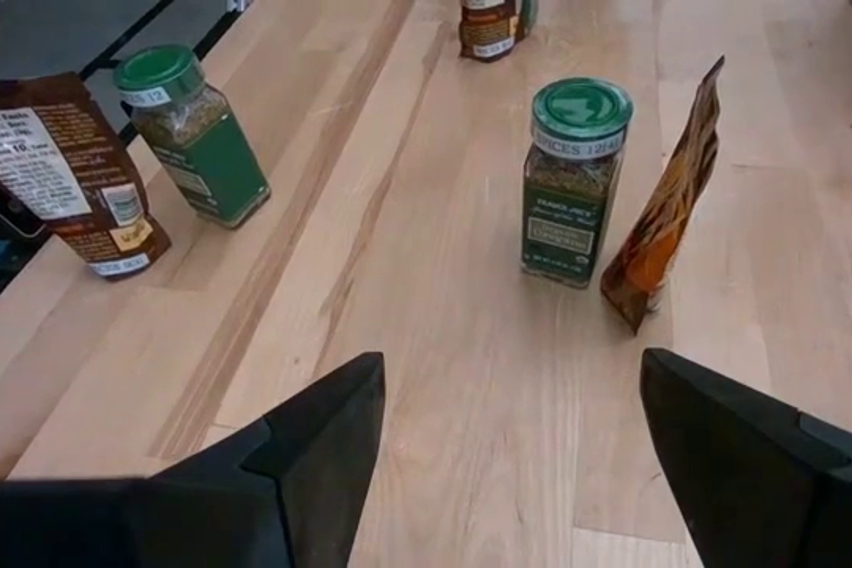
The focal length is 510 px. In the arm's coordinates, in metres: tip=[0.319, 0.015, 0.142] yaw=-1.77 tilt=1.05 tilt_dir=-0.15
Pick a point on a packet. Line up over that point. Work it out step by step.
Packet: pixel (33, 131)
Spot straight below the gripper: (514, 539)
Gap right in the image ≈ -0.241 m
Gap up in the image ≈ 0.178 m
Image right, in the arm's axes = (cos(yaw), sin(yaw)) = (cos(-1.77), sin(-1.77)) = (-0.198, -0.980)
Image up, in the arm's axes = (-sin(yaw), cos(yaw)) = (0.980, -0.198)
Move = gap right × image right + gap up × image up = -0.241 × (-0.198, -0.980) + 0.178 × (0.980, -0.198) = (0.222, 0.201) m
New position = tip + move = (0.319, 0.015) + (0.222, 0.201) = (0.541, 0.216) m
Length of the move = √(0.222² + 0.201²) = 0.299 m
Lined up already (within 0.02 m)? 0.299 ≥ 0.02, so no
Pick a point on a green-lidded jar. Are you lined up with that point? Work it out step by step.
Green-lidded jar: pixel (183, 119)
Spot straight below the gripper: (514, 539)
Gap right in the image ≈ -0.171 m
Gap up in the image ≈ 0.197 m
Image right, in the arm's axes = (cos(yaw), sin(yaw)) = (cos(-1.77), sin(-1.77)) = (-0.198, -0.980)
Image up, in the arm's axes = (-sin(yaw), cos(yaw)) = (0.980, -0.198)
Move = gap right × image right + gap up × image up = -0.171 × (-0.198, -0.980) + 0.197 × (0.980, -0.198) = (0.227, 0.129) m
New position = tip + move = (0.319, 0.015) + (0.227, 0.129) = (0.546, 0.144) m
Length of the move = √(0.227² + 0.129²) = 0.261 m
Lined up (within 0.02 m)? 0.261 ≥ 0.02, so no
